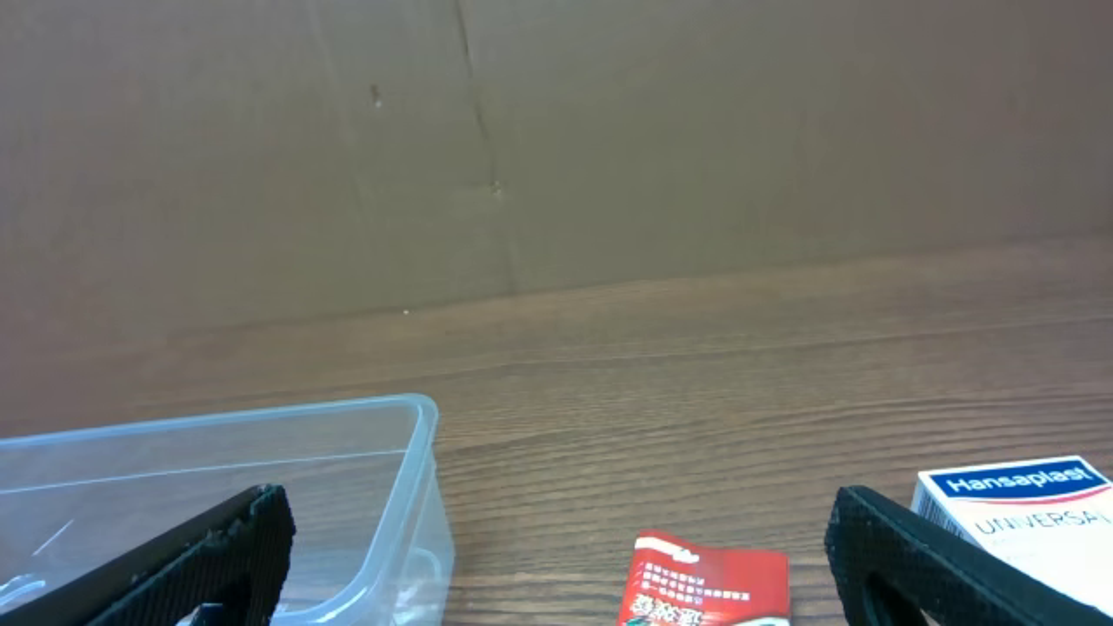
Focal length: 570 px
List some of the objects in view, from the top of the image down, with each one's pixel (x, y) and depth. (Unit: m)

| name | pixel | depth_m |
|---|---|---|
| clear plastic container | [213, 440] | 0.322 |
| white blue bandage box | [1051, 520] | 0.244 |
| red packet | [672, 581] | 0.255 |

